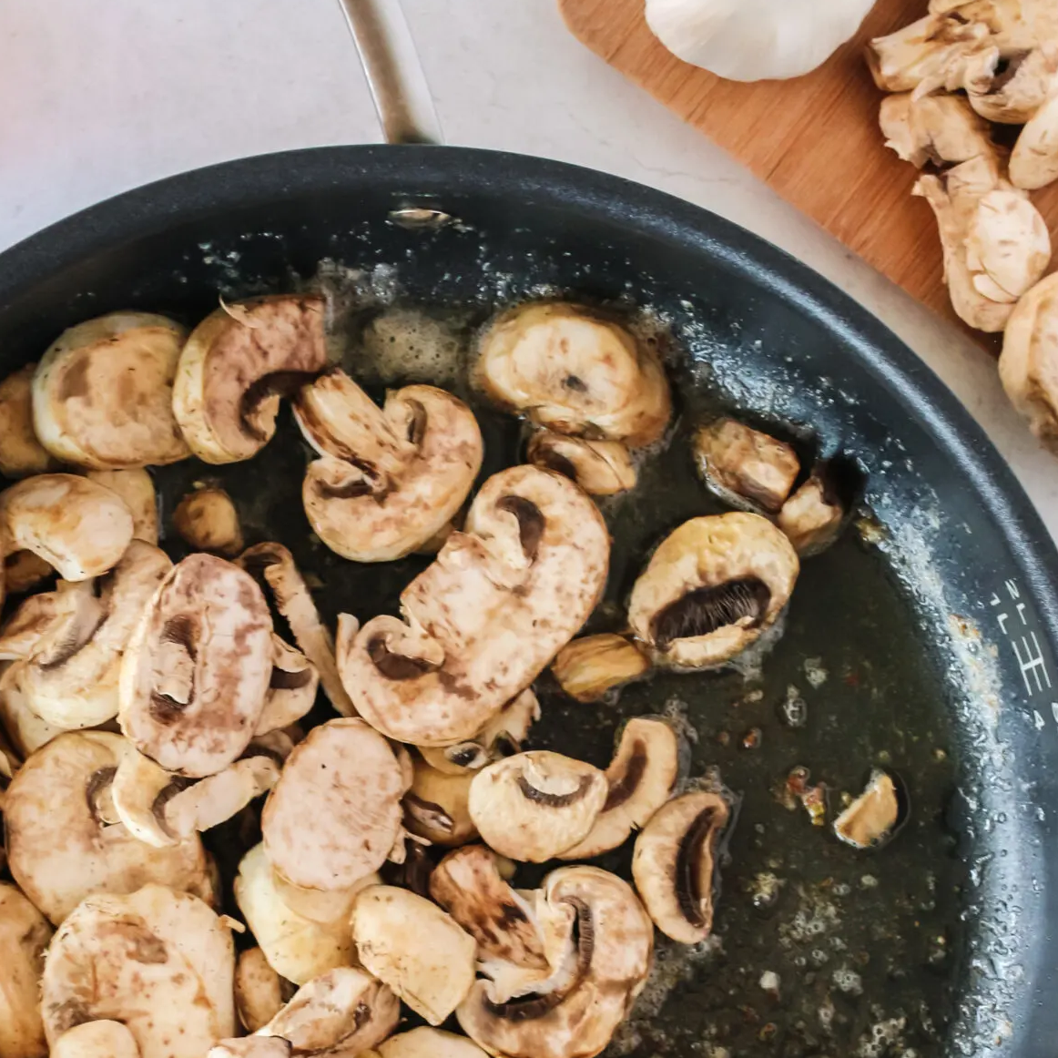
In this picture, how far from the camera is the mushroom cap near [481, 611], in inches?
Maybe 19.0 inches.
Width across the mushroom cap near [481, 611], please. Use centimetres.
It measures about 3.2 centimetres.
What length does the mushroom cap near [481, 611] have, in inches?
2.6 inches or so.
